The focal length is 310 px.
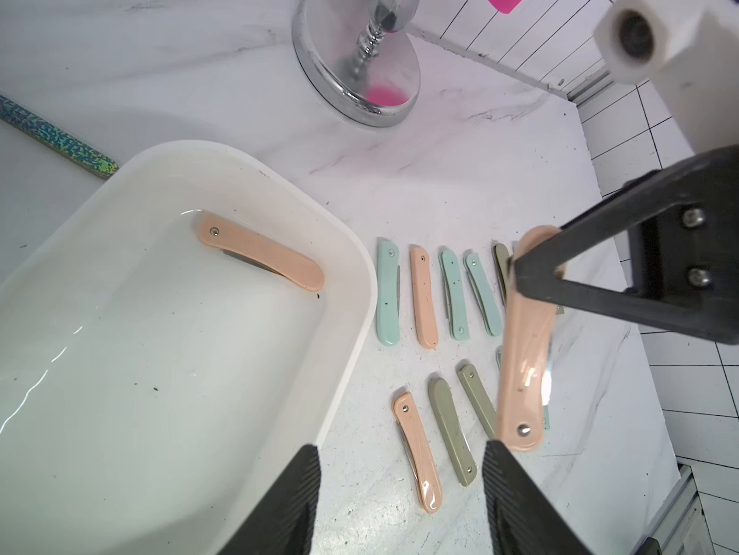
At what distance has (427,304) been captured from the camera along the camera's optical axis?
324 mm

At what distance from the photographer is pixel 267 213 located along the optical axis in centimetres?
25.3

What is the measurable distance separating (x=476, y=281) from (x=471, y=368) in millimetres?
97

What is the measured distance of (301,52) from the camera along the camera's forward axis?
31.7 cm

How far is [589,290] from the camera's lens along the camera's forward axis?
12.3cm

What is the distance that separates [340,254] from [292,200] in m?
0.055

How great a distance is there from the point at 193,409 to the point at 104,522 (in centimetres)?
6.4

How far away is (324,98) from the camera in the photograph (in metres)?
0.328

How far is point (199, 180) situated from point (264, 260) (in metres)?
0.069

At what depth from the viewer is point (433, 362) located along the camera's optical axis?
0.324 metres

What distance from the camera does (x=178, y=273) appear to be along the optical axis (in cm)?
22.8

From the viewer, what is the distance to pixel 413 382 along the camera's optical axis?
307 mm

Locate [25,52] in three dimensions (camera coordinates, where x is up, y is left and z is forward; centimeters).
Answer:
(13.7, 22.3, 21.7)

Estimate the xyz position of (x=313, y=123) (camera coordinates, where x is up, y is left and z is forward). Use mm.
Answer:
(144, 55, 315)

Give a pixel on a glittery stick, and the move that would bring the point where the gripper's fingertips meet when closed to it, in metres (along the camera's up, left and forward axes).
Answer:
[23,117], offset (0.142, 0.218, 0.110)

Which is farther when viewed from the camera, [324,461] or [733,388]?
[733,388]

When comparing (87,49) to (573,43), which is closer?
(87,49)

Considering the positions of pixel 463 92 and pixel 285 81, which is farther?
pixel 463 92
